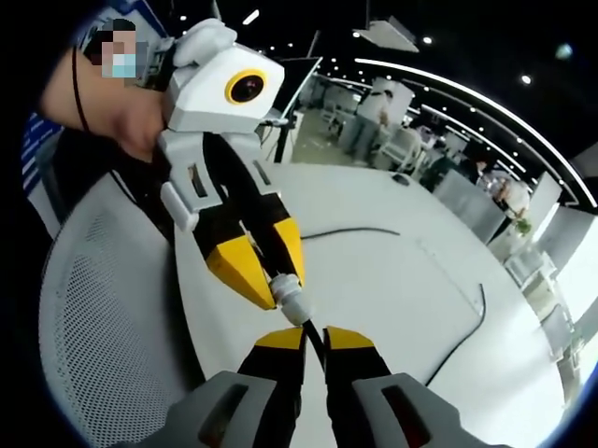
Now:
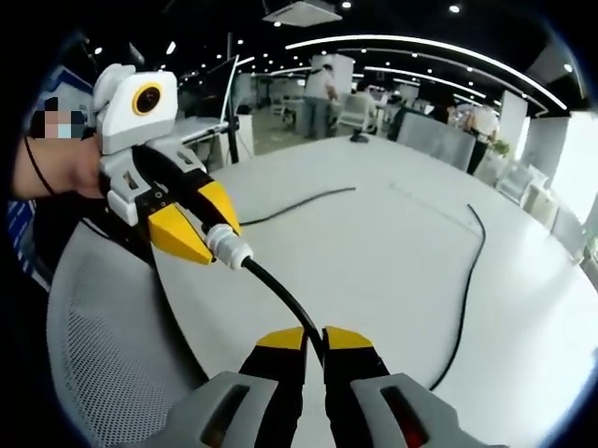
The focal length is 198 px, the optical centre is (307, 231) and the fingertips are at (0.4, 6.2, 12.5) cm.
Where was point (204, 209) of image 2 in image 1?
[274, 248]
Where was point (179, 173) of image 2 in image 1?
[256, 193]
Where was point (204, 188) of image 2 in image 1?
[280, 223]
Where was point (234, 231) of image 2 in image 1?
[300, 282]
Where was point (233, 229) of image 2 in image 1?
[299, 280]
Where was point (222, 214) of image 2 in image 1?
[292, 261]
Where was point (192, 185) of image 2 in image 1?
[268, 215]
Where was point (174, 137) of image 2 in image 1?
[254, 139]
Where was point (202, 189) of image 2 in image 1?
[278, 224]
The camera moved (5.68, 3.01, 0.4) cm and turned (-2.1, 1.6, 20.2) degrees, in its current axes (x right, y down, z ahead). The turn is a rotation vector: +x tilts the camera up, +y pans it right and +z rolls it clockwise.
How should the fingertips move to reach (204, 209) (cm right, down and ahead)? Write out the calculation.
Match in image 1: (274, 248)
Lens distortion: too large to triangulate
Estimated depth ≈ 13.8 cm
Right of the camera ≈ -8.0 cm
Down from the camera ≈ -1.7 cm
From the fingertips = (right, down, depth) - fingertips = (-8.0, -1.7, 13.8) - (0.4, 6.2, 12.5) = (-8.4, -7.9, 1.3) cm
Between the fingers? no
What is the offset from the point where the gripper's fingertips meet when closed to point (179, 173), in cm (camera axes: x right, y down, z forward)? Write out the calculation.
Match in image 1: (256, 193)
Lens distortion: too large to triangulate
Estimated depth ≈ 13.7 cm
Right of the camera ≈ -10.8 cm
Down from the camera ≈ -5.0 cm
From the fingertips = (right, down, depth) - fingertips = (-10.8, -5.0, 13.7) - (0.4, 6.2, 12.5) = (-11.2, -11.2, 1.2) cm
Between the fingers? no
